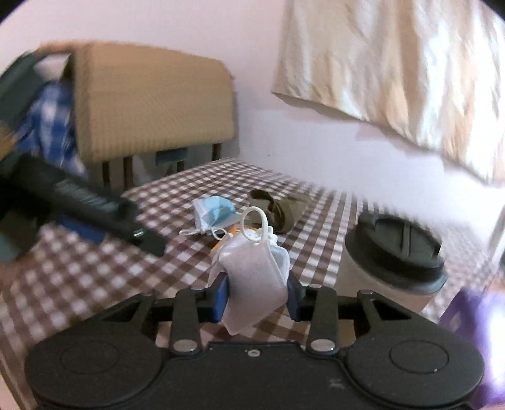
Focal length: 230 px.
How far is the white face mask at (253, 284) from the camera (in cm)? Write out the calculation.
Actual span ≈ 4.9 cm
Edge pixels: (225, 237), (270, 313)
Span in pixels = √((270 - 225)² + (313 - 237)²) = 88 px
Depth = focal length × actual span / span in pixels = 230 × 4.9 / 88 = 12.8 cm
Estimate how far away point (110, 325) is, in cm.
5.7
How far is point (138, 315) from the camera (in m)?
0.07
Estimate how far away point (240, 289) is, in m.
0.12
